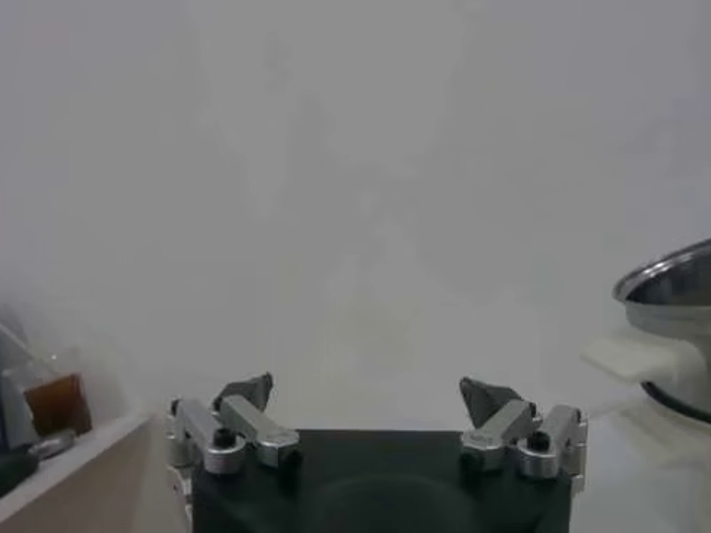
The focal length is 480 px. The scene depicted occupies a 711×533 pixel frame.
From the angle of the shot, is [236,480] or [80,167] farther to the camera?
[80,167]

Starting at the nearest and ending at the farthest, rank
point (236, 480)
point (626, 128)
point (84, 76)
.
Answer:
point (236, 480) < point (626, 128) < point (84, 76)

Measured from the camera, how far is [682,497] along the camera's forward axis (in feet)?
1.490

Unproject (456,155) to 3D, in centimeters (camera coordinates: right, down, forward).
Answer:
(13.8, -15.1, 65.5)

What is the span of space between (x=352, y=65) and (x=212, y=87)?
20.3cm

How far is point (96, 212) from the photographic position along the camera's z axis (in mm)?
703

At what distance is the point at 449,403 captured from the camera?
67.9cm

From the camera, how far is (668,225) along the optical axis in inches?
25.04

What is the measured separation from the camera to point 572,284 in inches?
25.74

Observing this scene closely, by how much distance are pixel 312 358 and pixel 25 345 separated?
0.445m

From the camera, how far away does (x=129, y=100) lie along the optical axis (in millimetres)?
688

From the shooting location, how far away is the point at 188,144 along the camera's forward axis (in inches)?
26.95

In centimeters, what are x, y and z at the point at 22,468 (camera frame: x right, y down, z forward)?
(-36.5, 22.1, 51.1)

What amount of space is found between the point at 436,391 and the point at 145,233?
1.584 ft

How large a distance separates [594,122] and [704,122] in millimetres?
138

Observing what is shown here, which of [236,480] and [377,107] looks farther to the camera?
[377,107]

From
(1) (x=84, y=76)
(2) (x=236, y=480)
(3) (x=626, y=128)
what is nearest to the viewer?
(2) (x=236, y=480)

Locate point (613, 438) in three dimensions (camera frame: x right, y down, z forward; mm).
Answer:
(319, 213, 589)

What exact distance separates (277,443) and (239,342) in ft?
1.865

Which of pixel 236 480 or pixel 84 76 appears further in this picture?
pixel 84 76

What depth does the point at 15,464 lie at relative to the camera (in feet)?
1.663

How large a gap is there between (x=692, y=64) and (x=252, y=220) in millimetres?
622

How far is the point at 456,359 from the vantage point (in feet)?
2.211
